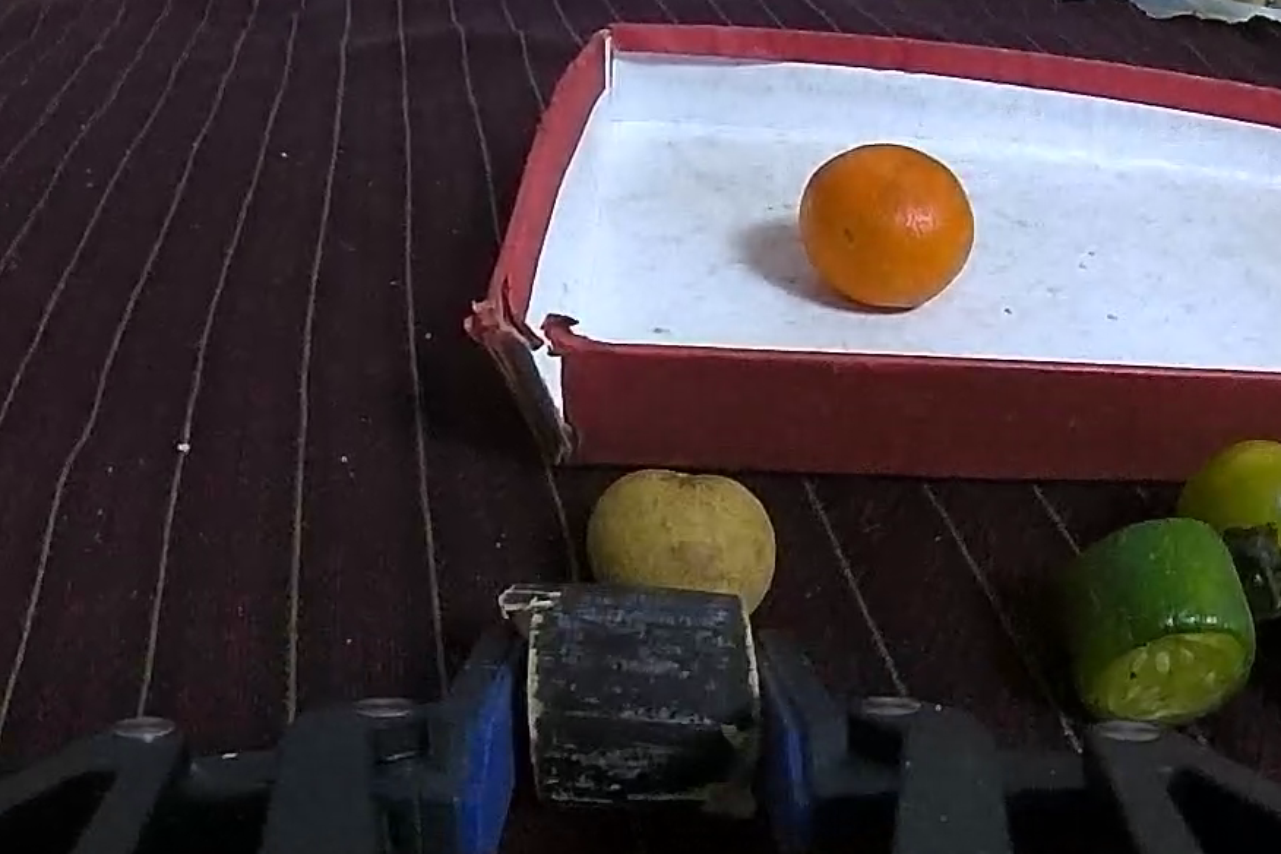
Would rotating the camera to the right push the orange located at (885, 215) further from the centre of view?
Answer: No
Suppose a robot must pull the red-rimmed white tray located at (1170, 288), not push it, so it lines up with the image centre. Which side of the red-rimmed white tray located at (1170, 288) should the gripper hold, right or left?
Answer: Left
